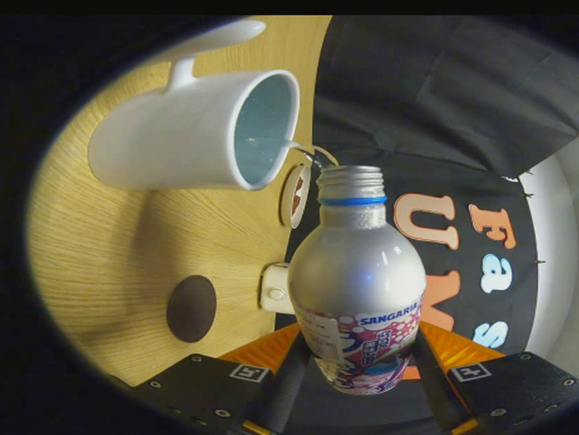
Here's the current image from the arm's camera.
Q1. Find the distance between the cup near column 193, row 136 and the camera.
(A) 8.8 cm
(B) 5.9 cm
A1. A

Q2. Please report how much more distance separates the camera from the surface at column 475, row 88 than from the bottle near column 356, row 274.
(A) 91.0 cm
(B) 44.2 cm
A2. B

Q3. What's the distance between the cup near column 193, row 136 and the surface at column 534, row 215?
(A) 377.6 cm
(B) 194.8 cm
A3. B

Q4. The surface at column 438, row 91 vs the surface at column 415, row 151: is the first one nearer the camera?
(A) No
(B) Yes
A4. B

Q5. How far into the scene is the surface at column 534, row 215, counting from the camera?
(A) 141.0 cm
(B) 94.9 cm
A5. B

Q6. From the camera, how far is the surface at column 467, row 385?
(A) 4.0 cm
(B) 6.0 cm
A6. A

